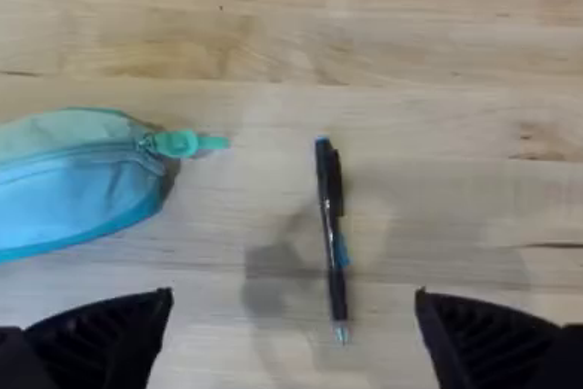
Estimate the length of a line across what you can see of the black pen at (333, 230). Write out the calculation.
Actual span ≈ 14.6 cm
Edge pixels: (325, 137), (343, 342)
Apparent span = √((343 − 325)² + (342 − 137)²) = 206 px
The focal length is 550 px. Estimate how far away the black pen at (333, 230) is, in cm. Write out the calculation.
Depth = focal length × actual span / apparent span = 550 × 14.6 / 206 = 39.0 cm
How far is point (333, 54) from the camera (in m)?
0.38
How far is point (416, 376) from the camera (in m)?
0.39
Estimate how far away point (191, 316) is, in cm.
40.2
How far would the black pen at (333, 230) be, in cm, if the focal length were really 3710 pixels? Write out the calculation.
Depth = focal length × actual span / apparent span = 3710 × 14.6 / 206 = 262.9 cm
